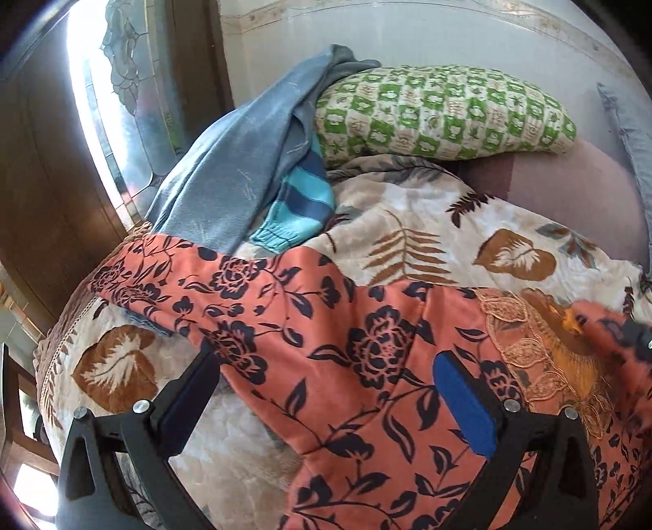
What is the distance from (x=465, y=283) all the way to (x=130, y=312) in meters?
0.401

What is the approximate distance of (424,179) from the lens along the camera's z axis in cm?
37.2

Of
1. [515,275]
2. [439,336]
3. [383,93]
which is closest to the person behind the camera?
[439,336]

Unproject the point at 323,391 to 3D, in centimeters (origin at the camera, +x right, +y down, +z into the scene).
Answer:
(-0.1, 7.7, 16.2)

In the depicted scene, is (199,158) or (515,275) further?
(199,158)

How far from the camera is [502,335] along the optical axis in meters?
0.191

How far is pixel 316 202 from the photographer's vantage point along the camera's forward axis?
0.353 metres

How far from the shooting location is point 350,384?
0.539 ft

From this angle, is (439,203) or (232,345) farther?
(439,203)

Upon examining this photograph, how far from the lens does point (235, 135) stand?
0.335 metres

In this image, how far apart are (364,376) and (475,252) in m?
0.231

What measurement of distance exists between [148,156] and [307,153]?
25.53 inches

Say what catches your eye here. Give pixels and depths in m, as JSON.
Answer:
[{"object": "leaf-print blanket", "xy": [428, 228], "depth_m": 0.324}, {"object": "grey-blue garment", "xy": [243, 164], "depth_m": 0.341}, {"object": "green checked pillow", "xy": [440, 118], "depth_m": 0.302}]

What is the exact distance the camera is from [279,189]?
35.5 cm

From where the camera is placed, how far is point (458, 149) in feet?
1.072

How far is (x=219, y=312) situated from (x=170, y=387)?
156 millimetres

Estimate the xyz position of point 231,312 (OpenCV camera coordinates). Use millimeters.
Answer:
(-90, 30, 229)

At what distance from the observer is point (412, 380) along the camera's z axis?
0.177 meters
